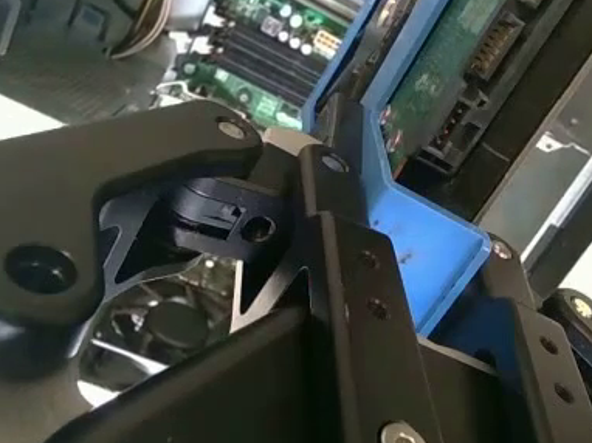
For the disk @ (496, 10) versus the point at (543, 174), closer to the camera is the disk @ (496, 10).
The picture puts the point at (174, 349) at a depth of 43 cm.
Between the disk @ (496, 10) and the point at (62, 216), the distance is 10 cm.
The distance from the camera to the point at (488, 194) is 14 cm.
